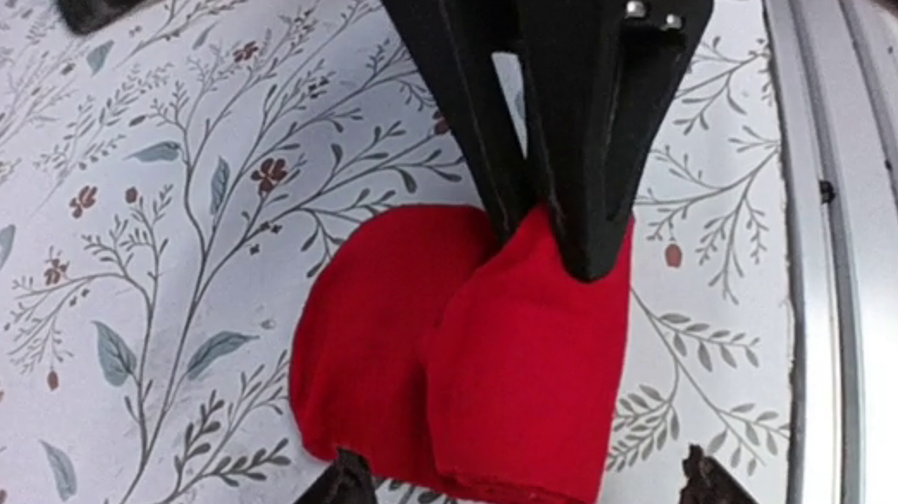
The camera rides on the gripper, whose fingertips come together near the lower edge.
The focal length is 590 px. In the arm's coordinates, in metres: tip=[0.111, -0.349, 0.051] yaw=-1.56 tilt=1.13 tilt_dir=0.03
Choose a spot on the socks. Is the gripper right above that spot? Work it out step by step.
Socks: at (479, 372)
Where the gripper would land: (530, 502)
Offset right in the picture ~ -0.010 m
Offset up in the picture ~ 0.026 m
Picture right, in the arm's axes = (cos(yaw), sin(yaw)) = (cos(-1.56), sin(-1.56)) = (0.011, -1.000)
Picture up, in the arm's axes = (-sin(yaw), cos(yaw)) = (1.000, 0.011)
Move = offset right * picture right + offset up * picture up = -0.010 * (0.011, -1.000) + 0.026 * (1.000, 0.011) = (0.026, 0.010) m
Goal = tip + move = (0.111, -0.349) + (0.026, 0.010) = (0.137, -0.339) m
Length of the move = sqrt(0.026**2 + 0.010**2) = 0.028 m
Lined up (within 0.02 m)? 0.028 >= 0.02, so no
